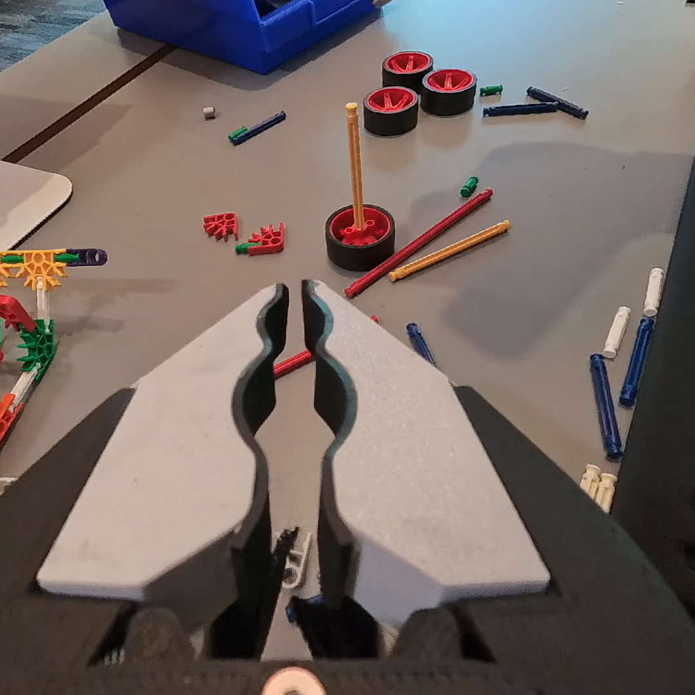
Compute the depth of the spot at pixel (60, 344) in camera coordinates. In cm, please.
about 30.1 cm
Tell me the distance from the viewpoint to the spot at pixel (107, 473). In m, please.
about 0.075 m
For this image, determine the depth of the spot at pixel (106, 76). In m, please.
about 0.525 m
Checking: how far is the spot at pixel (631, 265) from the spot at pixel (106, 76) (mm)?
about 524 mm
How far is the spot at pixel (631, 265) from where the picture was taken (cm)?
about 31.9 cm
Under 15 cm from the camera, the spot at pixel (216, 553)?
yep
